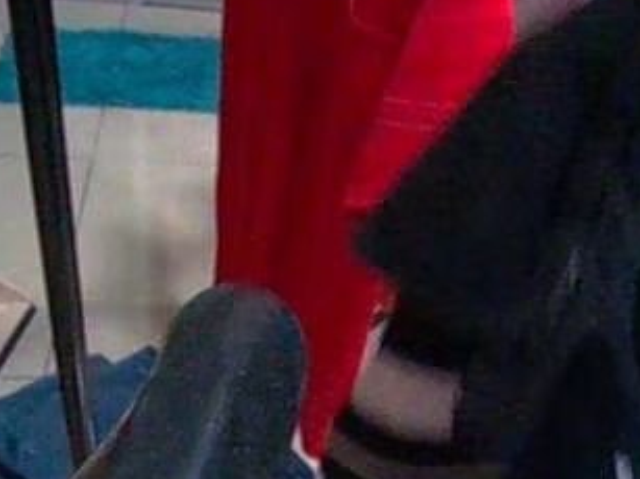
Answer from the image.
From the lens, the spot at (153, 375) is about 3.3 inches away.
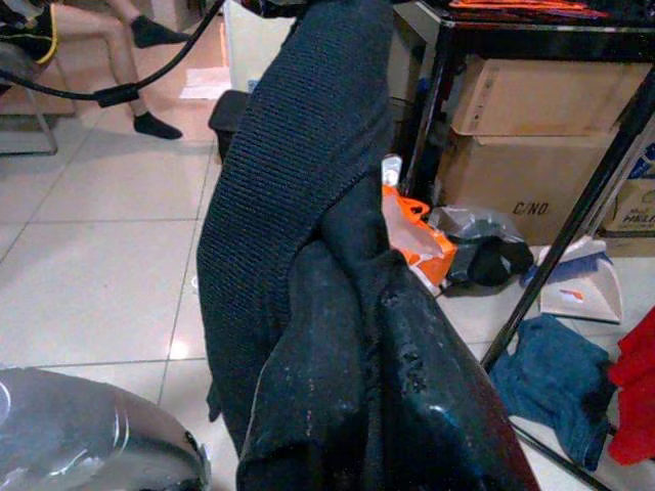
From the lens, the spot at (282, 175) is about 3.7 inches away.
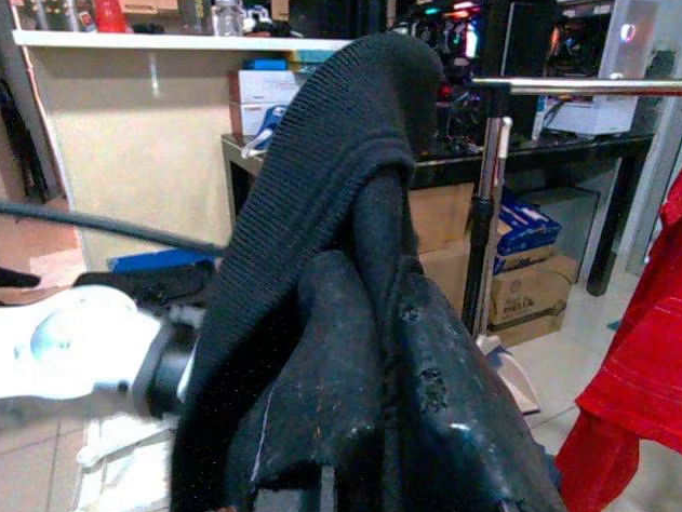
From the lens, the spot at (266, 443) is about 2.3 inches away.
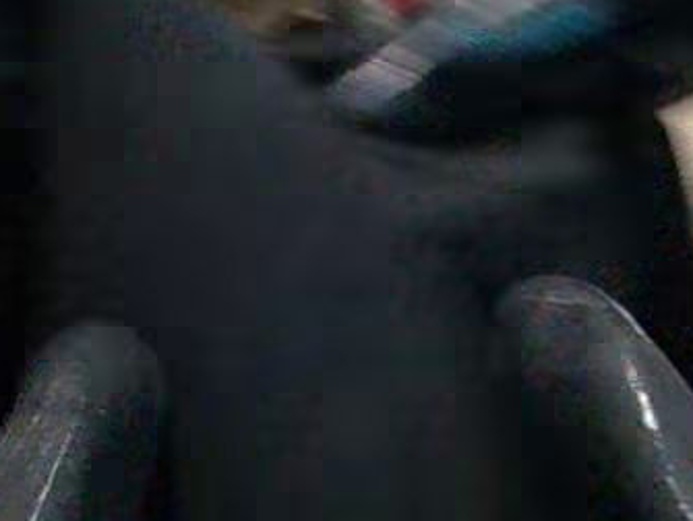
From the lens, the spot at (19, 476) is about 2.6 inches away.
